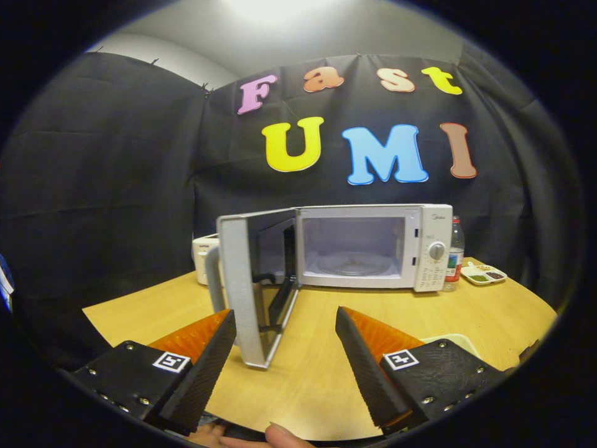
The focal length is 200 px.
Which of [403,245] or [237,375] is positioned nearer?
[237,375]

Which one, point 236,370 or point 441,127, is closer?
point 236,370

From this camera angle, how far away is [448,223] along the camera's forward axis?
36.8 cm

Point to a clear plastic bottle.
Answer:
(456,251)

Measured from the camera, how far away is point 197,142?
1.05 metres

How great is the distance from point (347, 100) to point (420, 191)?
584mm

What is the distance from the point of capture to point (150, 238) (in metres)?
0.80

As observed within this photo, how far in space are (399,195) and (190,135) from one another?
1174mm

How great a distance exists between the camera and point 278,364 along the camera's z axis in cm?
22.9

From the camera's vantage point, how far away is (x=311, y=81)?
33.00 inches

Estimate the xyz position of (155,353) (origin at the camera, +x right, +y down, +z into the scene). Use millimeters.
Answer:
(-67, 69, 58)

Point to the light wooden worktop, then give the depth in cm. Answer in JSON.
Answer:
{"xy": [312, 374], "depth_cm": 20.4}

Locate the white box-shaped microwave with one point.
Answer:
(374, 246)

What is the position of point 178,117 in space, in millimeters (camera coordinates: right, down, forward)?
(-690, -731, 886)

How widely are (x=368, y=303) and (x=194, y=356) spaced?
0.42 m

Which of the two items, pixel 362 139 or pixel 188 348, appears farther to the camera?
pixel 362 139

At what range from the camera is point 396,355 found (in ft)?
0.22

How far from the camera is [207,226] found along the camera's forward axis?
105.2cm

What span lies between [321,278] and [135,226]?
33.46 inches

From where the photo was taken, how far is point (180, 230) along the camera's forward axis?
0.97 meters
